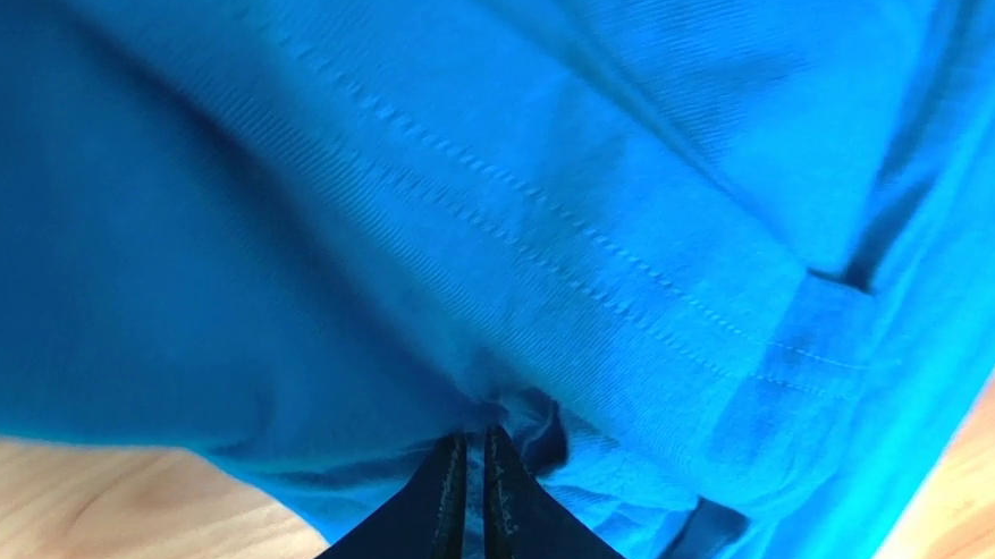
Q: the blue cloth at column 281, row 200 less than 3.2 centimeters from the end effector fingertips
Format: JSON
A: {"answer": false}
